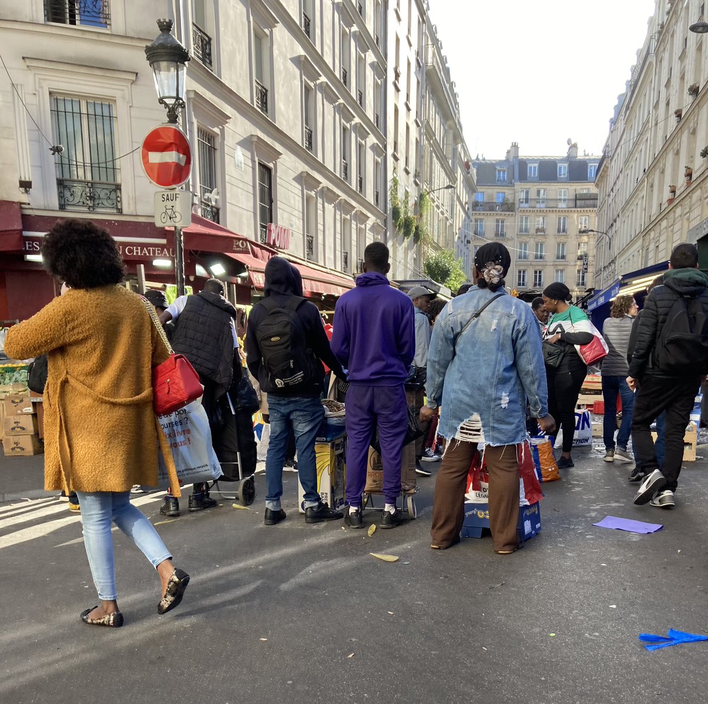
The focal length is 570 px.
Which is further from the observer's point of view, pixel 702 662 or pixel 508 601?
pixel 508 601

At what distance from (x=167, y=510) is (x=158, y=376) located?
2179 millimetres

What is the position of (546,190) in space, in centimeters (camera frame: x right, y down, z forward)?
(2521, -2114, 7456)

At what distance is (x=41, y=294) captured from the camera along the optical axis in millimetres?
10344

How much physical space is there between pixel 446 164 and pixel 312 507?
43854 mm

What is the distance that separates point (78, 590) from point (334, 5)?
20.8 m

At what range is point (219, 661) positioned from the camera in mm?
2496

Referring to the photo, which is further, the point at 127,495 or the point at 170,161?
the point at 170,161

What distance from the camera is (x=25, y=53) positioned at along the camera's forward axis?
10062mm

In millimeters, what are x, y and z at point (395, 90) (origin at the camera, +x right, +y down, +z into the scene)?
(2026, -12914, 28062)

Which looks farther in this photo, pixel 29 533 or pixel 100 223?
pixel 100 223

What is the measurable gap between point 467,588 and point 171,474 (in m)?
1.75

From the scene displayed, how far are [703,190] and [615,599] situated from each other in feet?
61.7

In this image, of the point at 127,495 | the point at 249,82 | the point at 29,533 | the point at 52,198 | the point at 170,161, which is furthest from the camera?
the point at 249,82

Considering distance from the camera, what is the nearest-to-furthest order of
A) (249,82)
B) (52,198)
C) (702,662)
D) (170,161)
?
(702,662)
(170,161)
(52,198)
(249,82)

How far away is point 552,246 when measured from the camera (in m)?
72.8

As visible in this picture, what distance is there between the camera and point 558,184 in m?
74.3

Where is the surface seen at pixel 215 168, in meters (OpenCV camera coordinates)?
(-3.04, -4.02, 12.43)

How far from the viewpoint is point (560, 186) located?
7431cm

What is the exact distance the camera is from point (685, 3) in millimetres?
21750

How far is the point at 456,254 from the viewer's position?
2016 inches

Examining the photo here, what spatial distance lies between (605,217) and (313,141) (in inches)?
1710

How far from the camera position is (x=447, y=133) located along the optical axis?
4684cm
